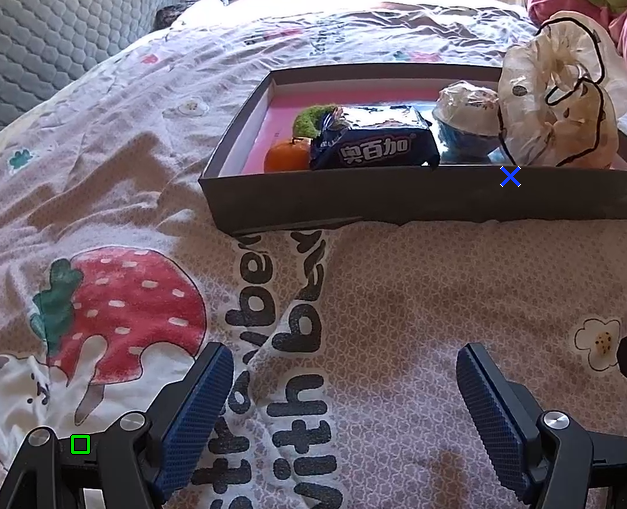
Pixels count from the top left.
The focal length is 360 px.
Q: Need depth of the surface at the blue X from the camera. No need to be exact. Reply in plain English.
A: Looks like 6 in.
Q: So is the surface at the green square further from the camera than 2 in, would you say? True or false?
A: true
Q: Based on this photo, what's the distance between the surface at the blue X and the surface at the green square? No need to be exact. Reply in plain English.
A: Roughly 8 in.
